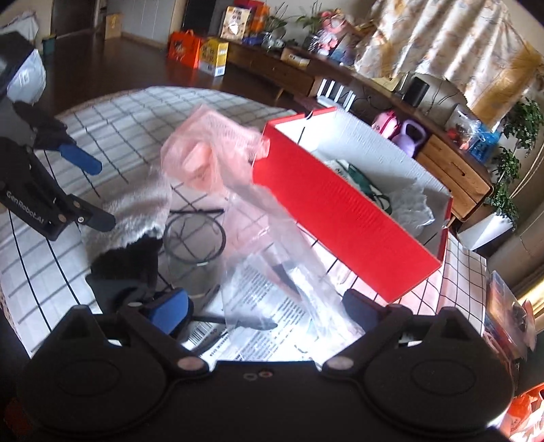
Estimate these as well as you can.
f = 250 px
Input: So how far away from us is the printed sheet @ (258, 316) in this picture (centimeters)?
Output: It's about 20 cm away.
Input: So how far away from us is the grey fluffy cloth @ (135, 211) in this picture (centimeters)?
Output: It's about 24 cm away.
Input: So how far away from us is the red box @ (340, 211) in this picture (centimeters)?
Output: It's about 29 cm away.
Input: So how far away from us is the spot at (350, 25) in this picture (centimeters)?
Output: It's about 130 cm away.
